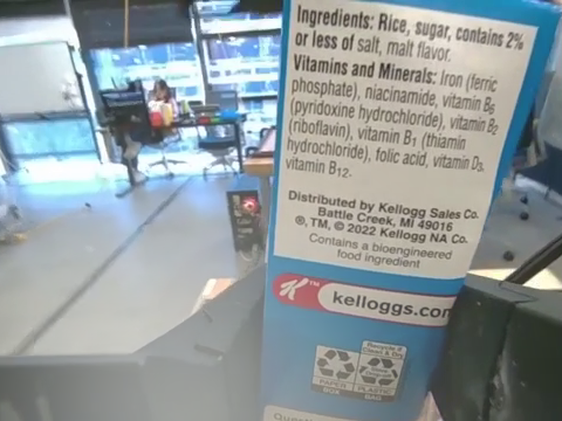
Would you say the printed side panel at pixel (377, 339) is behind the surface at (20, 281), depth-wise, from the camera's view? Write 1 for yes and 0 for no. 0
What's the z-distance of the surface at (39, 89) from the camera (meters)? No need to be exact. 4.4m
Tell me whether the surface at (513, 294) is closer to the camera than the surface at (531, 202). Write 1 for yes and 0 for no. 1
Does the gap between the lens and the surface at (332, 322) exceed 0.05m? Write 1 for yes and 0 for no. 1
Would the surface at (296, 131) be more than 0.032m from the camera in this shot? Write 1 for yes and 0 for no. 1
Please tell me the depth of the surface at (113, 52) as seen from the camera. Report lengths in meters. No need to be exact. 4.3m
